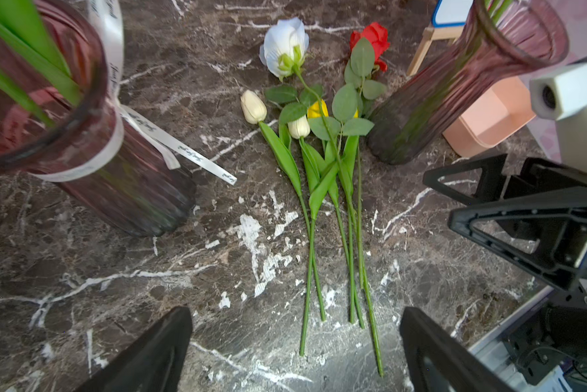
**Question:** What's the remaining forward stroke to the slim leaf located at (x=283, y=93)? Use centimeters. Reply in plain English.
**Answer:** The fingertips would draw level with the slim leaf located at (x=283, y=93) after a forward move of 33.2 cm.

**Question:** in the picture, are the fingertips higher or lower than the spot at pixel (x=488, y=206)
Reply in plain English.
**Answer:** The fingertips are lower in the picture.

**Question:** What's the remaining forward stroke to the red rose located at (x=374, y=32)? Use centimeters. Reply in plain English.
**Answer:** The fingertips would draw level with the red rose located at (x=374, y=32) after a forward move of 40.0 cm.

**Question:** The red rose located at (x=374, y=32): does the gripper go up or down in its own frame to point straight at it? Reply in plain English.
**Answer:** In gripper coordinates, the vertical direction toward the red rose located at (x=374, y=32) is up.

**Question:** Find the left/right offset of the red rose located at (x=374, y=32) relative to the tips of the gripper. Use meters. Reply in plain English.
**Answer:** The off-center distance of the red rose located at (x=374, y=32) from the gripper centerline is 0.138 m right.

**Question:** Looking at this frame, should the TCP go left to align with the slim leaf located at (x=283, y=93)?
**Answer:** Yep.

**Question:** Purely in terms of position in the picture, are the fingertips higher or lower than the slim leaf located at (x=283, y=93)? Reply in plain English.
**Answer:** The fingertips are lower in the picture.

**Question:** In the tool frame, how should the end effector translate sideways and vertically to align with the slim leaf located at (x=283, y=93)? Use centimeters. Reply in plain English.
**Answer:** The sideways and vertical offset from the gripper's axis to the slim leaf located at (x=283, y=93) is 1.9 cm left and 5.7 cm up.

